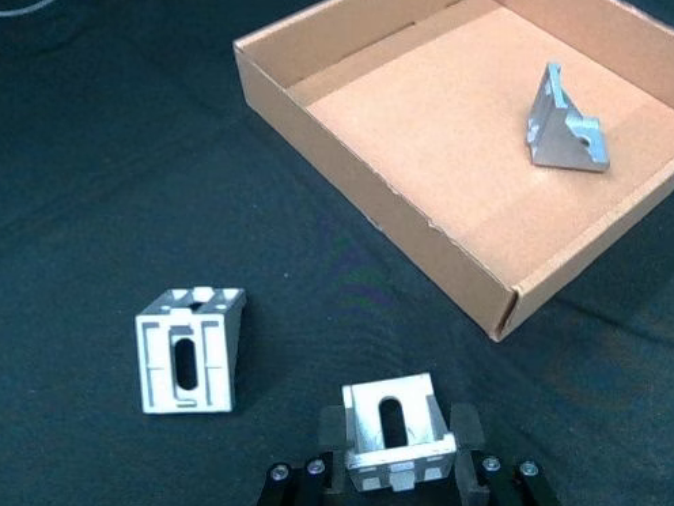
pixel 408,474 depth (from camera) - 156 mm.
pixel 148,56 z-depth - 342 mm.
pixel 265,230 vs pixel 602,347 farther - Pixel 265,230.
lens-to-pixel 584,221 distance - 262 mm.
pixel 658,347 distance from lens - 226 mm.
measured distance pixel 584,221 to pixel 602,347 - 68 mm.
